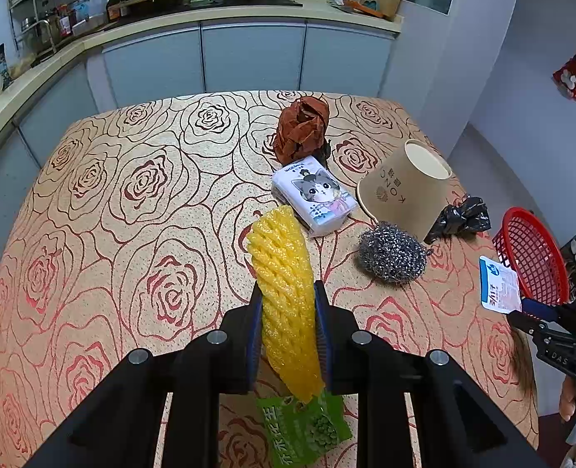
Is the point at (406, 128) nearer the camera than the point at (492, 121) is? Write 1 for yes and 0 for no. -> 1
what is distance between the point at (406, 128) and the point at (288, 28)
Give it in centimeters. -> 63.4
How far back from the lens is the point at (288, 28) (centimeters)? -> 67.0
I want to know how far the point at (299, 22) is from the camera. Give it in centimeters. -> 66.0
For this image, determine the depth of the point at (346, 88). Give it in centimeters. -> 92.8
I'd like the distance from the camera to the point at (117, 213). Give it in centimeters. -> 23.3
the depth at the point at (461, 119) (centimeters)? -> 82.5
